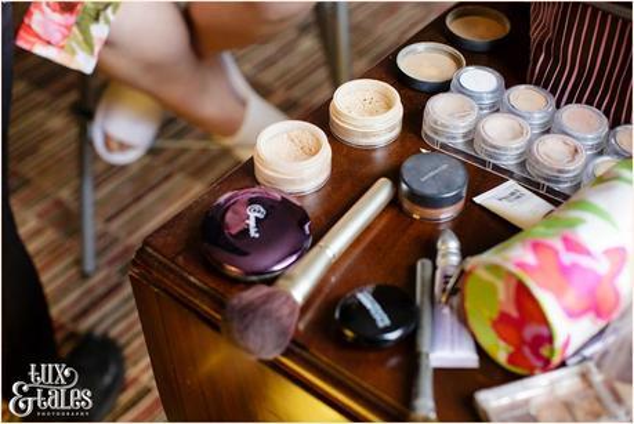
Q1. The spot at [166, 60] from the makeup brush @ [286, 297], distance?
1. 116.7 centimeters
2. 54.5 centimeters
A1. 2.

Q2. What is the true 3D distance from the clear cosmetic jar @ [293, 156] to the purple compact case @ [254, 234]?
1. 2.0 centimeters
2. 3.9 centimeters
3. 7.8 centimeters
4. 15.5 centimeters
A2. 3.

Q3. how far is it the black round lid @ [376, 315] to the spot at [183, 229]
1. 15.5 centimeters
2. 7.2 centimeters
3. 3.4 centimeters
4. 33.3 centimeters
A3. 1.

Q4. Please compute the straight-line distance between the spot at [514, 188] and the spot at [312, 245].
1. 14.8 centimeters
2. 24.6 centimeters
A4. 1.

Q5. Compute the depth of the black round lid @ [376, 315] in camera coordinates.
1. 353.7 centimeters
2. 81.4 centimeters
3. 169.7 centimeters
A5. 2.

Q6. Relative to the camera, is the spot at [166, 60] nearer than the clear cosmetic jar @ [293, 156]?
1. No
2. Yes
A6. 1.

